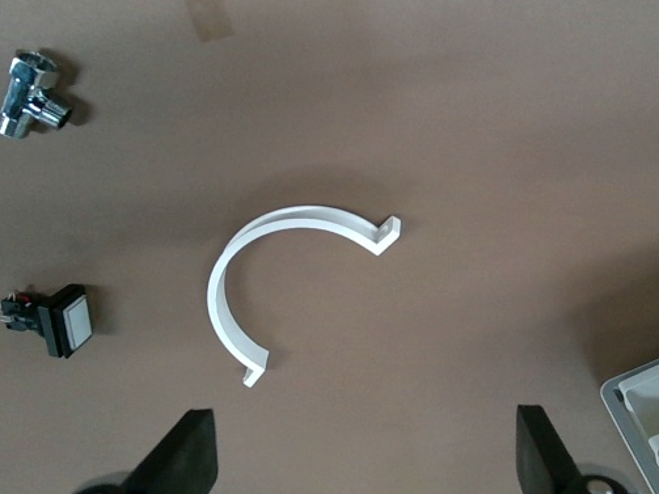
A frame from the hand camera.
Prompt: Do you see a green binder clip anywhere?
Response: no

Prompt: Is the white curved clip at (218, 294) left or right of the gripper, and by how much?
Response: 13.6 centimetres to the left

